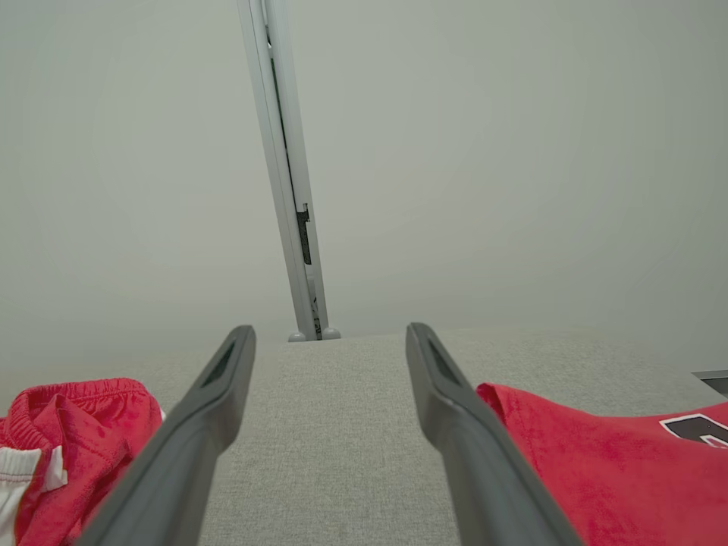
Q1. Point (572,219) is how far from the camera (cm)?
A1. 71.6 cm.

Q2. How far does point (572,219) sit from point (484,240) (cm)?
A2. 15.4 cm.

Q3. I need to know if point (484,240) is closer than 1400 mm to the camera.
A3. Yes.

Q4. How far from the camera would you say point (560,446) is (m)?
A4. 0.222 m.

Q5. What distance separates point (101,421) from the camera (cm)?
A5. 25.8 cm.

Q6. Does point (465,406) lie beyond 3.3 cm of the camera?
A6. Yes.

